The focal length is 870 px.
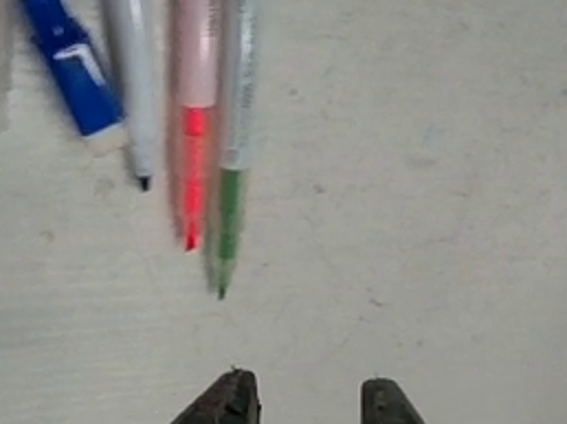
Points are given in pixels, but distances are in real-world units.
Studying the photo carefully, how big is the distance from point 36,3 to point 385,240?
0.139m

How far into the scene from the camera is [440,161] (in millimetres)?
281

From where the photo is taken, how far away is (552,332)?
359 millimetres

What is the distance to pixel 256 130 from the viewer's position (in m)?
0.244

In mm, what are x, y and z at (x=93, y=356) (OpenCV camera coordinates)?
(-56, 43, 257)

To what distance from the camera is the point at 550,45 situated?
27.8cm

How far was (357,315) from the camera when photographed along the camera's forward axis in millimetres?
299

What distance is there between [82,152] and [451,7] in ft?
0.369

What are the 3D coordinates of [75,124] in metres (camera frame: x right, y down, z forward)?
(-0.048, -0.020, 0.207)

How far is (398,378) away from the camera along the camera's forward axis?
32.7 centimetres

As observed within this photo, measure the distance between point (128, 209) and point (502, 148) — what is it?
0.424ft

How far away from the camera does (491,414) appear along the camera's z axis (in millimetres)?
370

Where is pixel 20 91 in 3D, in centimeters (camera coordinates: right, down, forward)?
(-6.1, -2.8, 20.9)

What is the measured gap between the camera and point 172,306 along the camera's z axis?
26.1cm

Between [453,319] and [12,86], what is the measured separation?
18.7 cm

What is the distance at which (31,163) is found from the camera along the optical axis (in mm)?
219
